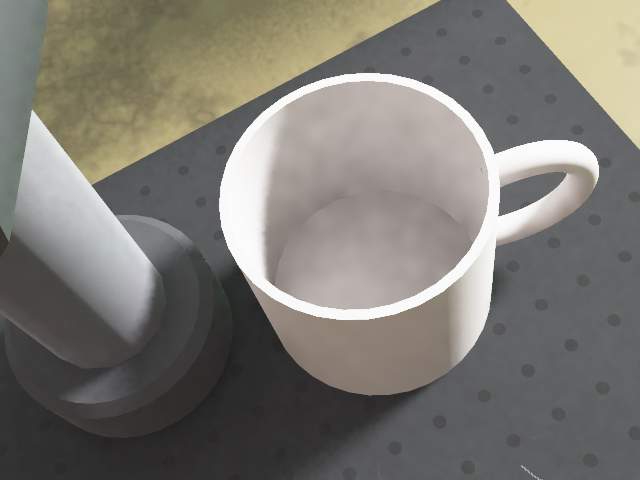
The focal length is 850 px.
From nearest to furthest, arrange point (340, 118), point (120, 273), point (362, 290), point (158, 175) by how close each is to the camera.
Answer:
1. point (120, 273)
2. point (340, 118)
3. point (362, 290)
4. point (158, 175)

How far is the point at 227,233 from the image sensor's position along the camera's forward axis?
0.825 ft

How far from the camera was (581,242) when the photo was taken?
0.31 m

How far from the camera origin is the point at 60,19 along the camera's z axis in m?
0.40

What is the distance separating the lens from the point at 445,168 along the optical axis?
0.29 metres

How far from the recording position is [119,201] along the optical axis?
352 millimetres

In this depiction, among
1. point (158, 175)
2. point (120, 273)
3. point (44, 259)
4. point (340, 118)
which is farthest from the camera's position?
point (158, 175)

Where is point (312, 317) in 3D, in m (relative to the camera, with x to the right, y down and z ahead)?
(-0.002, 0.022, 0.238)

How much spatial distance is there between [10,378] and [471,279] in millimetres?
184

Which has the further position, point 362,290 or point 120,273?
point 362,290

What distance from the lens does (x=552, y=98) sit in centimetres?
34.3

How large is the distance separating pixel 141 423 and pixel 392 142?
13.0 centimetres

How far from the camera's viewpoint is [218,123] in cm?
36.2

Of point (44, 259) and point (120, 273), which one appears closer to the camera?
point (44, 259)

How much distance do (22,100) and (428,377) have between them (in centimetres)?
16.8

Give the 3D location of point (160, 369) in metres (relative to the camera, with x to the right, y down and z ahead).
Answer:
(-0.052, 0.042, 0.279)

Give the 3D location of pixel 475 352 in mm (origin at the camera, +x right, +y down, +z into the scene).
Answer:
(55, 40, 302)

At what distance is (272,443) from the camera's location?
29.8 centimetres

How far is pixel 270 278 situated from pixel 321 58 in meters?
0.11

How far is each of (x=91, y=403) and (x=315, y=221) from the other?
0.11 metres

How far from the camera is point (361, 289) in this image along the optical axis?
0.32 meters

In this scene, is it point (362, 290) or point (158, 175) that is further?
point (158, 175)

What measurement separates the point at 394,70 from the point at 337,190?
0.07m
